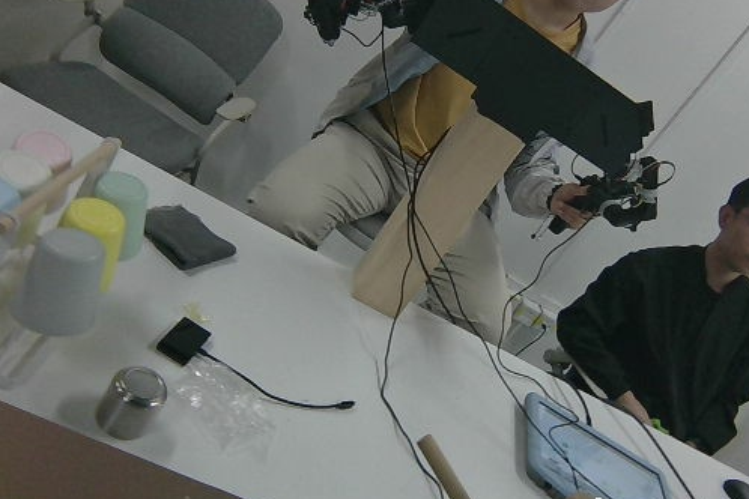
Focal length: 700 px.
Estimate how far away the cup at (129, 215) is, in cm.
79.1
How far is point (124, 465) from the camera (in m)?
0.562
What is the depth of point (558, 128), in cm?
112.0
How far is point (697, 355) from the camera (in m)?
1.939
